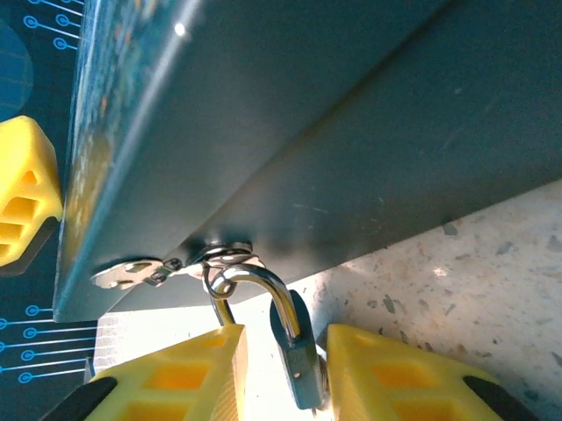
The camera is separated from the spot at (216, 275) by 8.5 cm.
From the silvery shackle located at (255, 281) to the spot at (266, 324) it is 6.5 cm.
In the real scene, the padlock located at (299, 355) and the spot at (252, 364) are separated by 6.4 cm, point to point.
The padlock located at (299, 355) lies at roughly 9.3 cm from the camera.
